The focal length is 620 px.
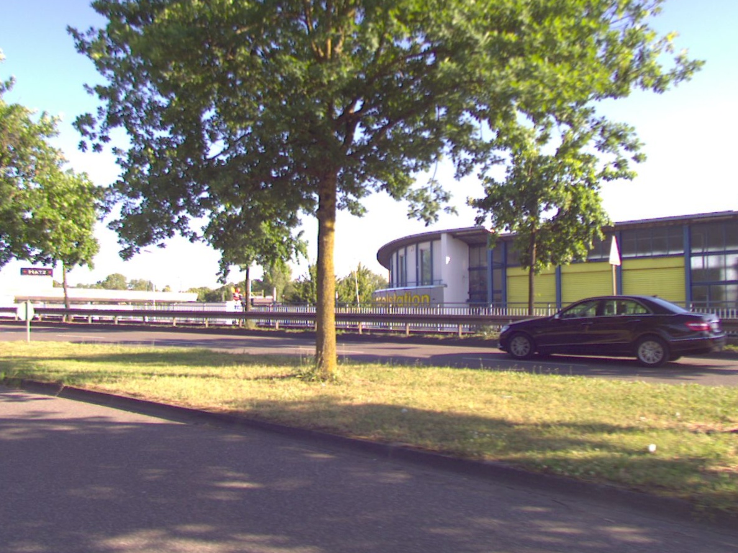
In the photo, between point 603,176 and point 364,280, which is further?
point 364,280

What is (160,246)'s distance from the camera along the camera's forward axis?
1102 cm

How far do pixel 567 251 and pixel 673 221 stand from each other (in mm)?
13581

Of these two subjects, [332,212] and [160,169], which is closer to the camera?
[332,212]

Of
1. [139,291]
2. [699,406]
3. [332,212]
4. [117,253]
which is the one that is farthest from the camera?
[139,291]

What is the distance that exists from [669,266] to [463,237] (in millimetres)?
10750

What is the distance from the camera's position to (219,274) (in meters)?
27.3

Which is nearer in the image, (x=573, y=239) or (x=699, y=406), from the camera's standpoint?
(x=699, y=406)

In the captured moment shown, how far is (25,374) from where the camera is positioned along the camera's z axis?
10568 millimetres

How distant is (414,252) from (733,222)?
16.3m

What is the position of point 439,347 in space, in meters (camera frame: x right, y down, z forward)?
(1.99, 1.97, 17.48)

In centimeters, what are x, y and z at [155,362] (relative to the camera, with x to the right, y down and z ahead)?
(-448, 176, 1299)

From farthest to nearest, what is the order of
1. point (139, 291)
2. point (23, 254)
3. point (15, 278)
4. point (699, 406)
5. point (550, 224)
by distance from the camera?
1. point (139, 291)
2. point (15, 278)
3. point (550, 224)
4. point (23, 254)
5. point (699, 406)

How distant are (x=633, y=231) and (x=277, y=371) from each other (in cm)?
2507

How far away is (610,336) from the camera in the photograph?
13.1 meters

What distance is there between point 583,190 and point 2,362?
14.9m

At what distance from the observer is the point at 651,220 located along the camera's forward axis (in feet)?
96.2

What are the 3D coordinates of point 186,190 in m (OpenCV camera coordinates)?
(-3.02, -1.38, 10.35)

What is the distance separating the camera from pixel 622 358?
1421 centimetres

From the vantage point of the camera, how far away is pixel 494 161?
333 inches

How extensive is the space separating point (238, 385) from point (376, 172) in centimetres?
392

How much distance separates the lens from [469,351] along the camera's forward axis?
16.3 metres

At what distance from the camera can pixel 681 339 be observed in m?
12.2
